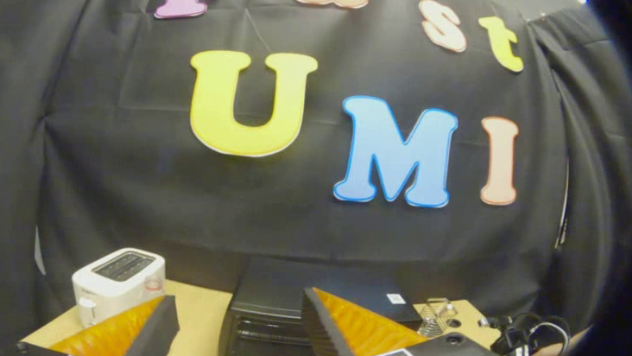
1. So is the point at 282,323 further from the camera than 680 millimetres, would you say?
No.
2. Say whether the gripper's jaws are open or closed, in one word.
Open
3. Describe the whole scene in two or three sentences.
A gripper with orange-lined fingers faces a light wooden tabletop holding a white appliance that looks like a toaster, a black boxy object and some cables. Behind them hangs a dark curtain decorated with large colourful letters, including a yellow U, a blue M and a pink I.
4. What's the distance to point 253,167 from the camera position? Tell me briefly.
It's about 695 millimetres away.
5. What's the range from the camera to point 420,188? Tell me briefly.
754 millimetres.
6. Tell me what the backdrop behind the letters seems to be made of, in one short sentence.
It seems to be made of black fabric.
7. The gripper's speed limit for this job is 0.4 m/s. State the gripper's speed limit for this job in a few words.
0.4 m/s
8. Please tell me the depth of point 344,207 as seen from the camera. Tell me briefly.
The camera is 738 millimetres from point 344,207.
